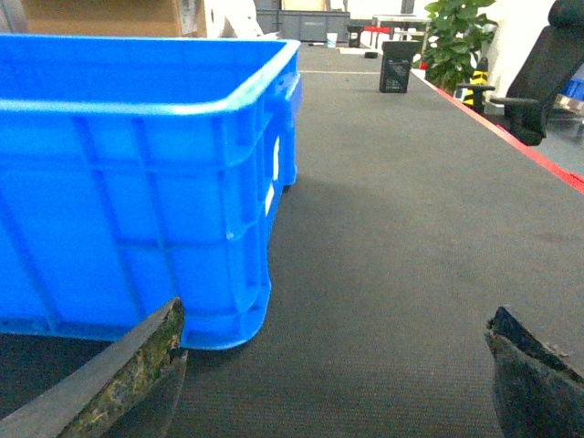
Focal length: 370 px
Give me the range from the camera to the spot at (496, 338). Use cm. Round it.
Its depth is about 10 centimetres.
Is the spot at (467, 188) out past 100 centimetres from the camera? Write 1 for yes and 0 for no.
0
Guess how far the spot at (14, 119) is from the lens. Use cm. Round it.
Estimated at 17 centimetres.
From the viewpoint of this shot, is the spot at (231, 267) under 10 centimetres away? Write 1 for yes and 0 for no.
0
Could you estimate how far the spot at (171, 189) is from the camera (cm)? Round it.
19 centimetres, roughly.
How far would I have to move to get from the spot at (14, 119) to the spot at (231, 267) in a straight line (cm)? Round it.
Best guess: 13 centimetres.
